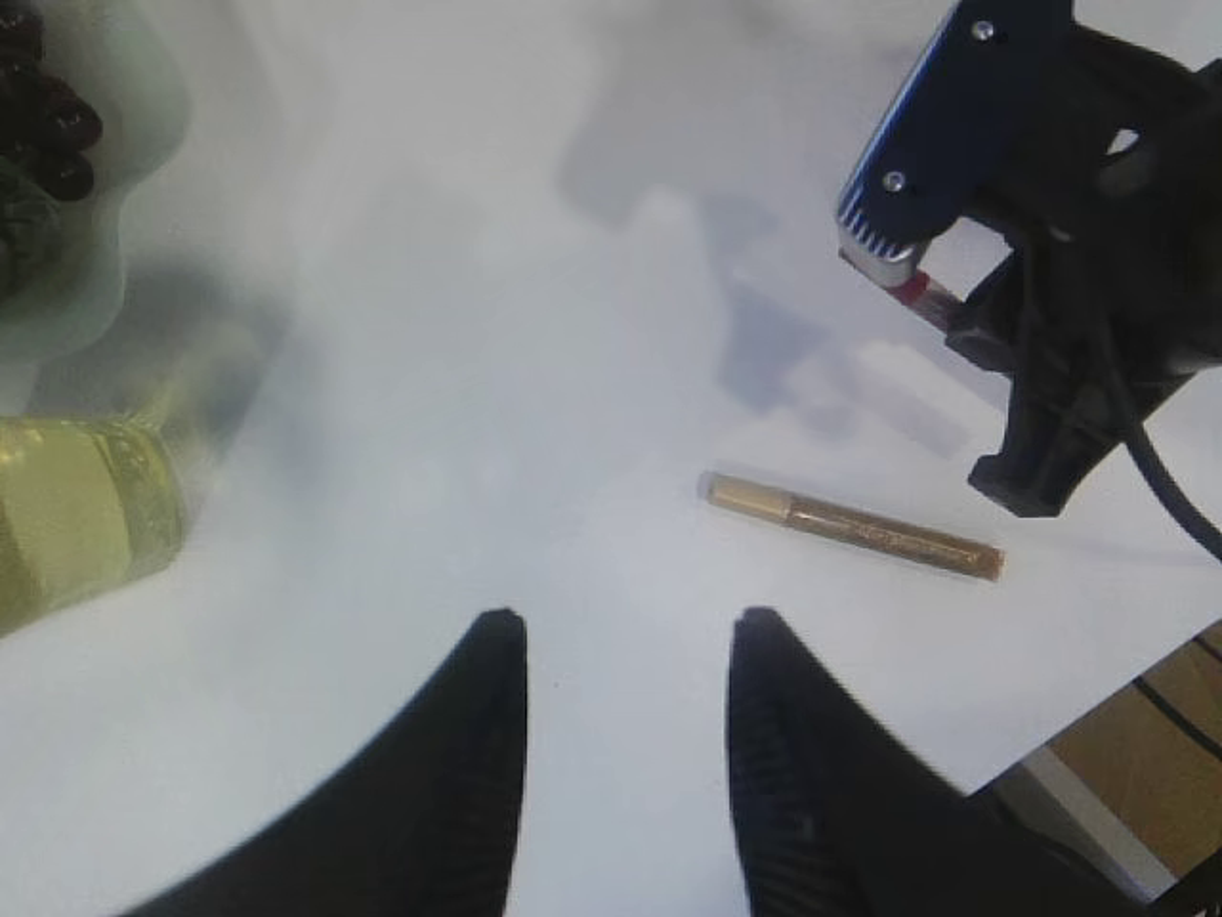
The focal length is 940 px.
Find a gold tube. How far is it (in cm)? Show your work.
Pixel: (936, 549)
Endpoints: (710, 488), (1001, 566)
Size in pixels = sqrt((1001 - 710)**2 + (566 - 488)**2) = 301 px
True size ~ 12.7 cm
Distance = focal length * true size / size in pixels = 940 * 12.7 / 301 = 39.7 cm
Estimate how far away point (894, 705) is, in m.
0.398
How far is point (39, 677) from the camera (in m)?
0.352
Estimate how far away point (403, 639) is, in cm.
37.0
